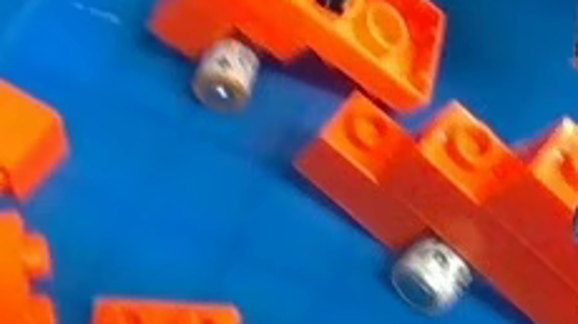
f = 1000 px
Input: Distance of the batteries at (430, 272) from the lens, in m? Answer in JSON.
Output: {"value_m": 0.201}
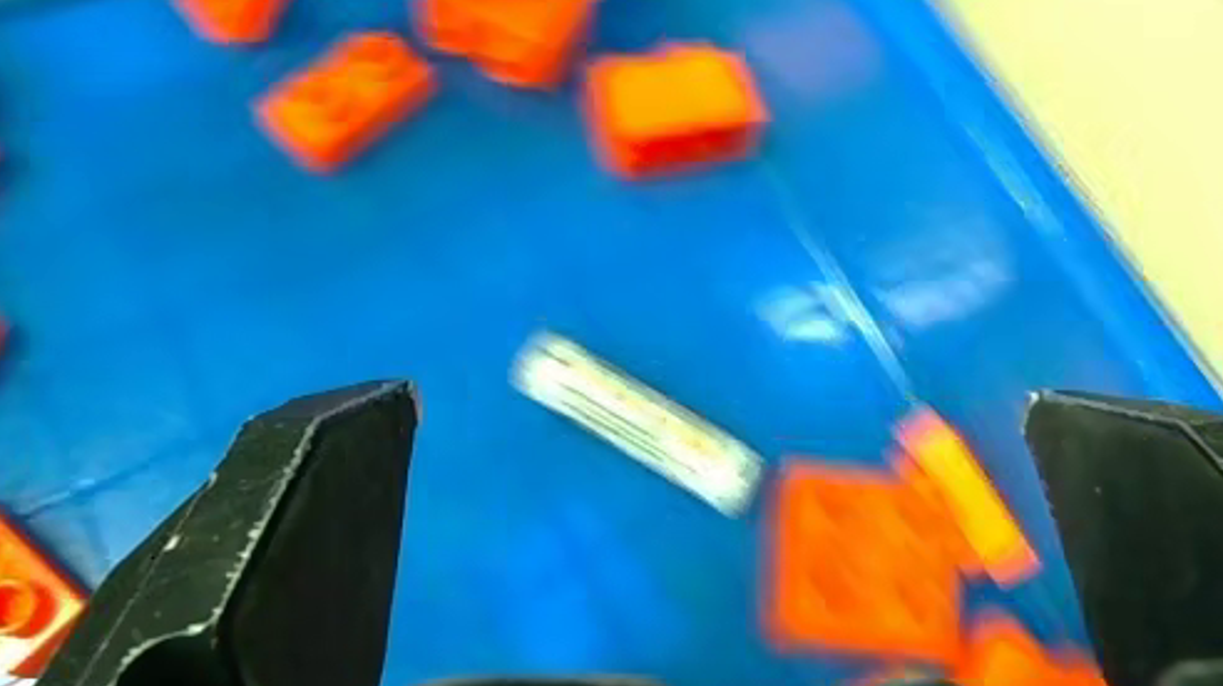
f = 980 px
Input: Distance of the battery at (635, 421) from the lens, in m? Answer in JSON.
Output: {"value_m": 0.187}
